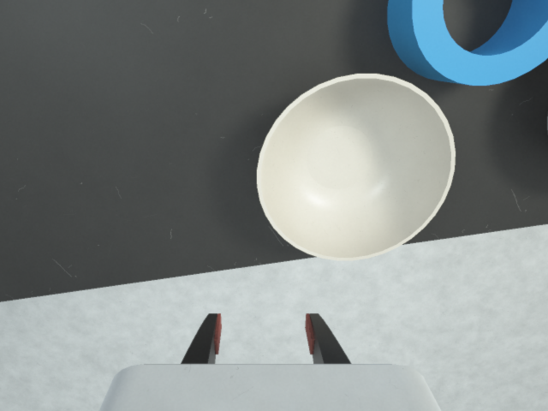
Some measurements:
Operator: Would the gripper have to move left or right to meet the bowl @ (355, 167)? Answer in JSON.
Robot: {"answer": "right"}
Operator: What's the spacing between the jaw tips and the spot at pixel (531, 1) in cm? Answer in JSON.
Robot: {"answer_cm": 29.4}
Operator: With 9 cm more along my pointing direction, would I still be short of the bowl @ (355, 167)? Answer in JSON.
Robot: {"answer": true}
Operator: Relative move from jaws to the spot at pixel (388, 122) in cm? Answer in JSON. Use signs: + is right and down and forward.
Robot: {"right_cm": 11.0, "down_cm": -6.4, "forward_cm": 17.0}
Operator: 36 cm forward along the gripper axis — would that still leave it short of the spot at pixel (247, 199)? Answer in JSON.
Robot: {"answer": false}
Operator: Which way is the spot at pixel (247, 199) from the gripper, left or right? Answer in JSON.
Robot: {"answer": "left"}
